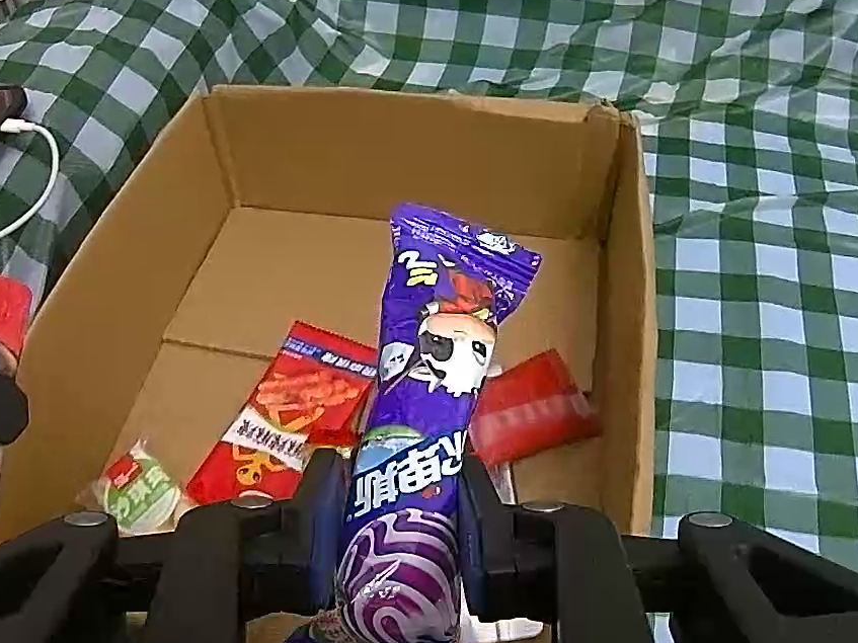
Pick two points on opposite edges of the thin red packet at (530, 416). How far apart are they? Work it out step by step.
True size ≈ 4.6 cm
Endpoints: (513, 368), (542, 450)
Size in pixels = √((542 - 513)² + (450 - 368)²) = 87 px
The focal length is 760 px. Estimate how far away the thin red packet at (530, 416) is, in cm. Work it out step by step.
Distance from the camera = focal length · true size / size in pixels = 760 · 4.6 / 87 = 40.2 cm
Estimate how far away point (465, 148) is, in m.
0.460
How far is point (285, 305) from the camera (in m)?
0.465
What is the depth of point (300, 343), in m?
0.431
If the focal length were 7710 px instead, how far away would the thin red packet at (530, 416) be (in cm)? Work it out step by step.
Distance from the camera = focal length · true size / size in pixels = 7710 · 4.6 / 87 = 407.7 cm
